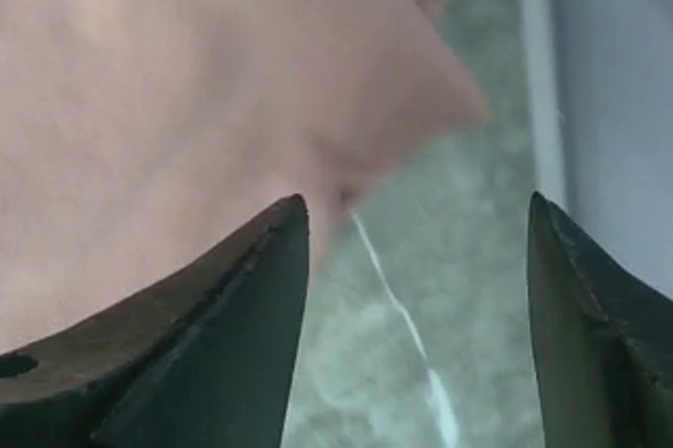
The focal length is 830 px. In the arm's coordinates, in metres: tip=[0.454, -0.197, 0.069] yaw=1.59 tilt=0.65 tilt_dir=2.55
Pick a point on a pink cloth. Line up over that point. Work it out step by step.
Pink cloth: at (70, 30)
Going straight down, the gripper lands at: (364, 160)
Gap right in the picture ≈ -0.052 m
Gap up in the picture ≈ 0.029 m
Picture right, in the arm's axes = (cos(yaw), sin(yaw)) = (cos(1.59), sin(1.59)) = (-0.019, 1.000)
Picture up, in the arm's axes = (-sin(yaw), cos(yaw)) = (-1.000, -0.019)
Move = gap right · picture right + gap up · picture up = -0.052 · (-0.019, 1.000) + 0.029 · (-1.000, -0.019) = (-0.028, -0.053) m
Target = tip + move = (0.454, -0.197) + (-0.028, -0.053) = (0.426, -0.250) m
Length of the move = √((-0.028)² + (-0.053)²) = 0.060 m
Lined up already (within 0.02 m)? 0.060 ≥ 0.02, so no
